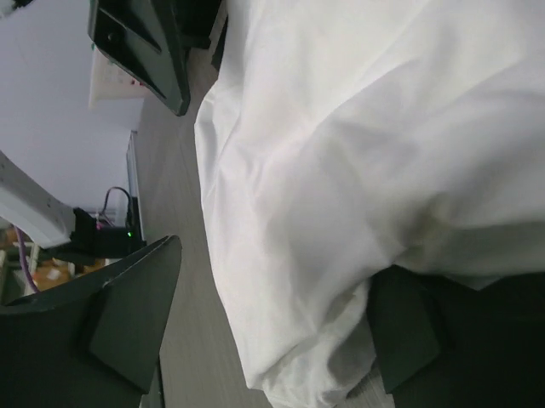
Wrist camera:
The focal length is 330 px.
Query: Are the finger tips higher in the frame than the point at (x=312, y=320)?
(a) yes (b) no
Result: (a)
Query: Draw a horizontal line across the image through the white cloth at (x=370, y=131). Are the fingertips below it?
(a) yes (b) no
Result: (a)
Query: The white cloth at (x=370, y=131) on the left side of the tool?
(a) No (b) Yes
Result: (a)
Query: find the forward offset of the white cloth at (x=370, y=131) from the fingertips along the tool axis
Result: 0.006 metres
